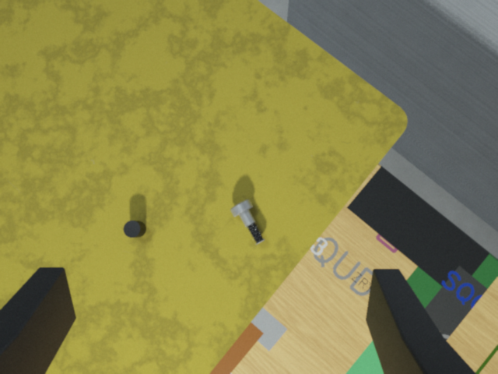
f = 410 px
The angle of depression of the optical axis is 83°.
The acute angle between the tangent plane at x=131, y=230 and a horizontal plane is 0°.
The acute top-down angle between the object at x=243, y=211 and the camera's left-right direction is 61°.
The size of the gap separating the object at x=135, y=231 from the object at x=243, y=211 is 78 millimetres.
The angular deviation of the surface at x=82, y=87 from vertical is 90°.
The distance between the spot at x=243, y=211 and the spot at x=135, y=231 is 94 millimetres.
